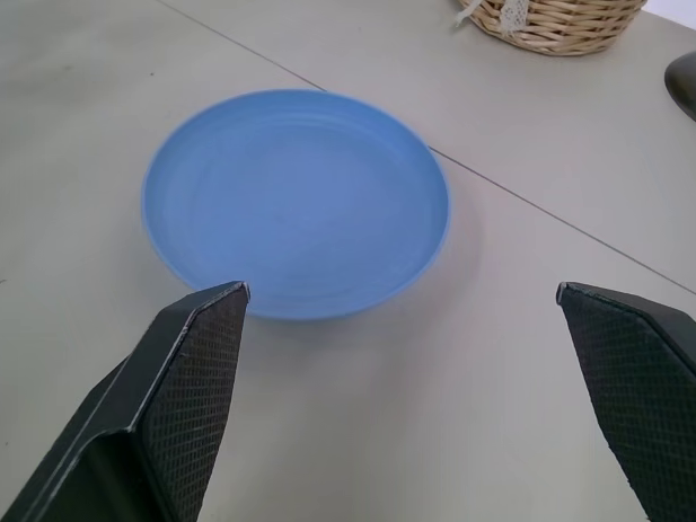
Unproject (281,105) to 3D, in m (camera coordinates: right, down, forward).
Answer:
(-0.051, -0.120, 0.342)

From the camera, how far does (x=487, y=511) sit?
0.213 metres

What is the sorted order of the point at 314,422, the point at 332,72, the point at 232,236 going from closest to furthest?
1. the point at 314,422
2. the point at 232,236
3. the point at 332,72

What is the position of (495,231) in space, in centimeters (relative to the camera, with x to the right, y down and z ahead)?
(11.0, -2.2, 33.2)

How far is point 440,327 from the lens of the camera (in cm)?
27.4

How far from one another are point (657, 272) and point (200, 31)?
455 millimetres

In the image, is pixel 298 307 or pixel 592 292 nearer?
pixel 592 292

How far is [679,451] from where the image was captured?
6.7 centimetres

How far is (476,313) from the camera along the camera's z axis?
28.5 centimetres

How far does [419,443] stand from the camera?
23.0 centimetres

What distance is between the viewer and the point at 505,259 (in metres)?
0.317

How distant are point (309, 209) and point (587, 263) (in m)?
0.205

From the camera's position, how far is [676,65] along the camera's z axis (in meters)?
0.479

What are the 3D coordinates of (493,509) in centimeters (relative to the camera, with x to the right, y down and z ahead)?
(7.0, 12.0, 21.4)

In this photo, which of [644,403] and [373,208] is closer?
[644,403]

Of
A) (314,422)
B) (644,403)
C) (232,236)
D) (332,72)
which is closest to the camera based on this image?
(644,403)

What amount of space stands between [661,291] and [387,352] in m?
0.214

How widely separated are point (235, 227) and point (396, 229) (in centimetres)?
10.9

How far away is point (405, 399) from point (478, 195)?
0.598 feet

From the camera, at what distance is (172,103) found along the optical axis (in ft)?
1.204

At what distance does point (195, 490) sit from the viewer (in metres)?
0.071

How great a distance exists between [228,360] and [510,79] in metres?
0.455

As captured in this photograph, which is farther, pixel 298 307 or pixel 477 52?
pixel 477 52
